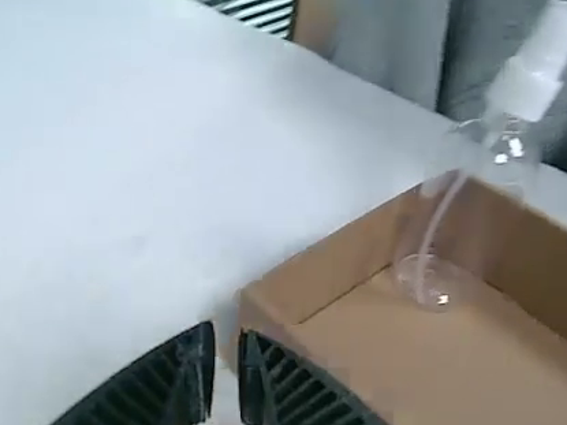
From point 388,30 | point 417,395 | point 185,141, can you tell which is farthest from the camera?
point 388,30

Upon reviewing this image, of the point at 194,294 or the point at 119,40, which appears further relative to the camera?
the point at 119,40

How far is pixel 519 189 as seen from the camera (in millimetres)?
289

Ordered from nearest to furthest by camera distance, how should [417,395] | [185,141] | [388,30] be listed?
[417,395] → [185,141] → [388,30]

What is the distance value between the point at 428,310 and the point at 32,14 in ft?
1.308

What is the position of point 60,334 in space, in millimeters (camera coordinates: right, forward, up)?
(-100, 269, -54)

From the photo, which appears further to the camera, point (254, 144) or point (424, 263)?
point (254, 144)

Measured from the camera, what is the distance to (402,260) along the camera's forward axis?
0.330m

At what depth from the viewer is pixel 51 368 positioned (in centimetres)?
25.4

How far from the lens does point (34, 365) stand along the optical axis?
25.3cm

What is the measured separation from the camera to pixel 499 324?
333mm

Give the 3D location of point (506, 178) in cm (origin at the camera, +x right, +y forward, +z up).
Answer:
(9.9, 28.3, 1.5)

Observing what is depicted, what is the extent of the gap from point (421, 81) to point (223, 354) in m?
0.353

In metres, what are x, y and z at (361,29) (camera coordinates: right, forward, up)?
(0.069, 0.571, 0.163)

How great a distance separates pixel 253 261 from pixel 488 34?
29.3 cm

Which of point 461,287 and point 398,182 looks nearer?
point 461,287

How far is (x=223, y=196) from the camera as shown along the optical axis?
0.379m

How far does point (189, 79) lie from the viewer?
48.6 cm

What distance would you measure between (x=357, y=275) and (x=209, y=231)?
8.7 cm

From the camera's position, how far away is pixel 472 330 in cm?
32.7

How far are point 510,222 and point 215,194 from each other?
0.550 feet

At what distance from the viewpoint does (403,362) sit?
0.980 feet

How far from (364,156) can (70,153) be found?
204 millimetres
